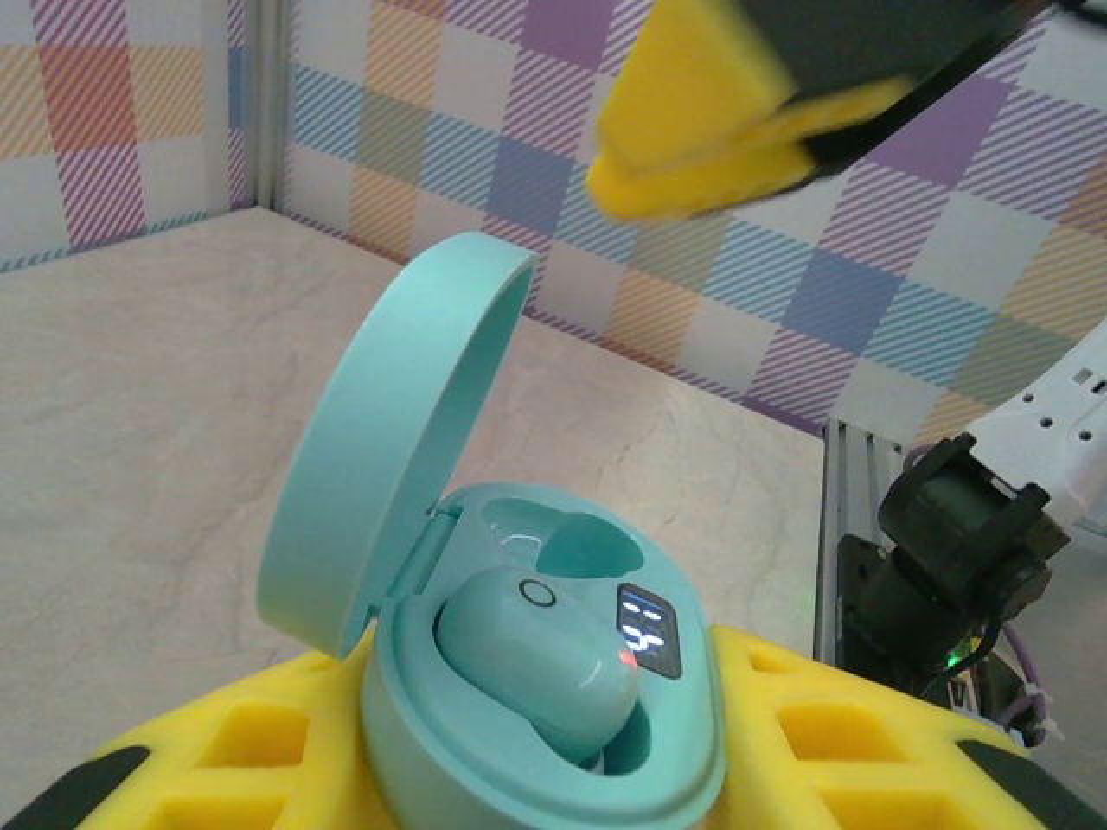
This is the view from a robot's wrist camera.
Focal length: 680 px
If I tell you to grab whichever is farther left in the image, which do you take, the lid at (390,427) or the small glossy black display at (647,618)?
The lid
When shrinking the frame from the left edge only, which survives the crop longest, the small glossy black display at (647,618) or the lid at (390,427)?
The small glossy black display
